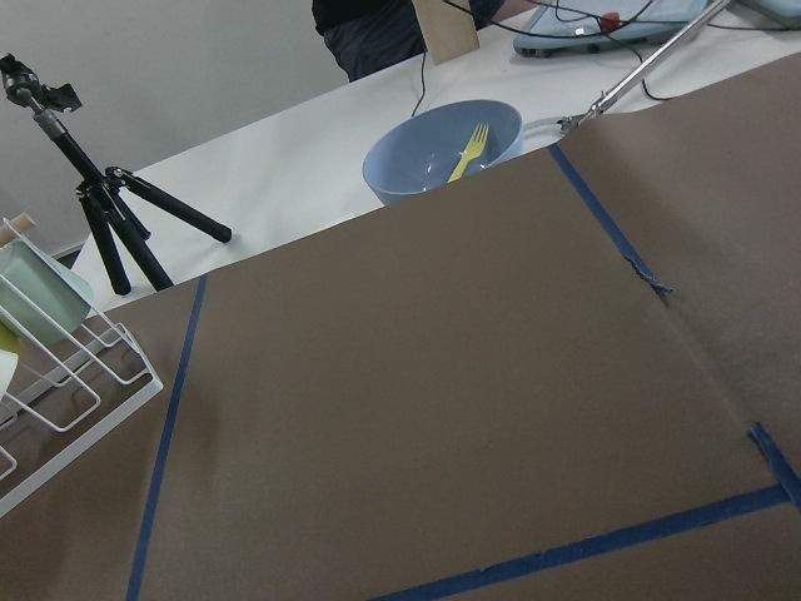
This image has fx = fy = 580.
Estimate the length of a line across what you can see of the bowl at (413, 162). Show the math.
Actual size ≈ 19.3 cm
Opposite edges: (362, 175), (519, 116)
Apparent size = √((519 - 362)² + (175 - 116)²) = 168 px
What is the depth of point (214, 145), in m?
1.207
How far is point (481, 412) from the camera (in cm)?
39.3
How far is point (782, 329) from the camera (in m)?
0.359
